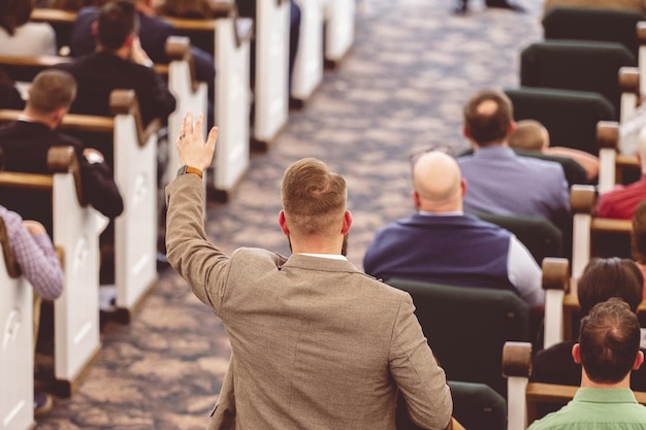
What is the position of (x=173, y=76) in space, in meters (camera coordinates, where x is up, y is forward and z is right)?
(0.64, 9.83, -0.69)

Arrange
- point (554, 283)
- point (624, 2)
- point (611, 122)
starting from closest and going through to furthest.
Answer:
1. point (554, 283)
2. point (611, 122)
3. point (624, 2)

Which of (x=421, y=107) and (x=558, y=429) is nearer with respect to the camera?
(x=558, y=429)

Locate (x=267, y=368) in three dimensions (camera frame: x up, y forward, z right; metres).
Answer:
(-0.31, 4.36, -0.11)

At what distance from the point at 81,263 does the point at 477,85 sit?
680 cm

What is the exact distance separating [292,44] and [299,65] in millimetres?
377

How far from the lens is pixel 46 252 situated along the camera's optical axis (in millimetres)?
7226

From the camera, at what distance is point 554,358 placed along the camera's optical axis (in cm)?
566

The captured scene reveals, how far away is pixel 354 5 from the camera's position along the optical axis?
56.6 ft

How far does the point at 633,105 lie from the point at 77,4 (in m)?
2.86

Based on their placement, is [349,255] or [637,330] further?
[349,255]

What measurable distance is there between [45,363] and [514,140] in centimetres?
216

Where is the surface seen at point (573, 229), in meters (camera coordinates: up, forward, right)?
(-0.05, 7.90, 0.93)

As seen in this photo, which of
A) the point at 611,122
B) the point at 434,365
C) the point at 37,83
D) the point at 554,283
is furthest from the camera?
the point at 611,122

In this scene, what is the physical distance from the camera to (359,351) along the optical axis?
13.9 feet

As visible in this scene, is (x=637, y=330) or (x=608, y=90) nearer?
(x=637, y=330)

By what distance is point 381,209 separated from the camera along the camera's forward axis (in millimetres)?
11146

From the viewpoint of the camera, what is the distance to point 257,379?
4394 mm

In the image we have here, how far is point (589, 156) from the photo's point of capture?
31.1 feet

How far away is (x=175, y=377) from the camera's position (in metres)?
8.31

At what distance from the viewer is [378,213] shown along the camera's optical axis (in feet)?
36.3

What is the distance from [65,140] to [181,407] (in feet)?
3.54

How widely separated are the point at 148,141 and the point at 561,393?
4067 millimetres
